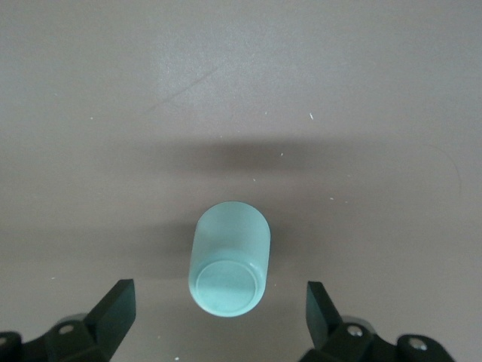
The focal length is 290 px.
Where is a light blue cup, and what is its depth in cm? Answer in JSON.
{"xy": [228, 271], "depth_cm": 19.9}
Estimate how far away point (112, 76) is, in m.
0.25
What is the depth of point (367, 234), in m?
0.29
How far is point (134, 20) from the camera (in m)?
0.24
